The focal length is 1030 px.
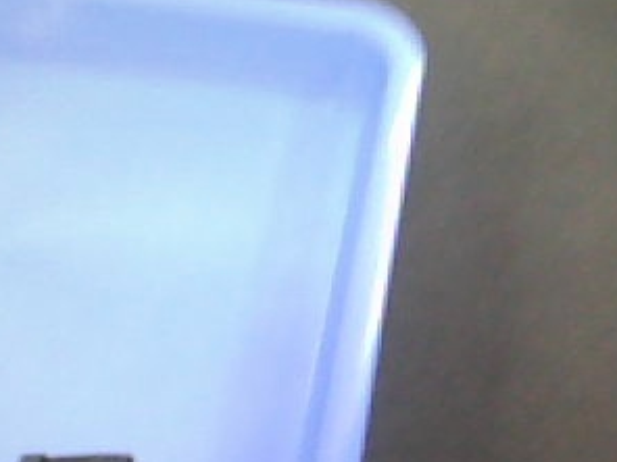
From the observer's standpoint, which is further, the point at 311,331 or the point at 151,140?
the point at 151,140

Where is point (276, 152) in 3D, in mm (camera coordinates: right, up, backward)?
(-14, 34, -449)

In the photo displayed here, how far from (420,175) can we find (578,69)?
3.81 inches

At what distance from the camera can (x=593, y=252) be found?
0.418m

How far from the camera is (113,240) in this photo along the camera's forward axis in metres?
0.431

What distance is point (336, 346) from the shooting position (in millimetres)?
377

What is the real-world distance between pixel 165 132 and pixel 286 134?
0.174 feet

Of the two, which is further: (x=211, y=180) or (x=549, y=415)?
(x=211, y=180)

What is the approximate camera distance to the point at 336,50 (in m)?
0.454

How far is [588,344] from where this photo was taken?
395 millimetres

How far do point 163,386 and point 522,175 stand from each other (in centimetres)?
17.5

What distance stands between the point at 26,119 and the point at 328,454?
0.709 ft

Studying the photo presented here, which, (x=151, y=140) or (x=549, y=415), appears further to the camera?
(x=151, y=140)

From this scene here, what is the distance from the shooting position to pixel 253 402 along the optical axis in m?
0.389

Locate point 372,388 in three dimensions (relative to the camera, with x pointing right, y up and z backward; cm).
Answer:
(2.3, -5.8, -37.9)

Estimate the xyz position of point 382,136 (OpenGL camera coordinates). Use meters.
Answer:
(0.030, 0.039, -0.423)

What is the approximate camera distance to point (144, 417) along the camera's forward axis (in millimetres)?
389

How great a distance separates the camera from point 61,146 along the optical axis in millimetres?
458

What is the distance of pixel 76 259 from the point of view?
1.402 feet

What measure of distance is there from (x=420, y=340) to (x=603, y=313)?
2.92 inches

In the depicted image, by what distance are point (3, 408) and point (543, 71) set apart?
274 millimetres
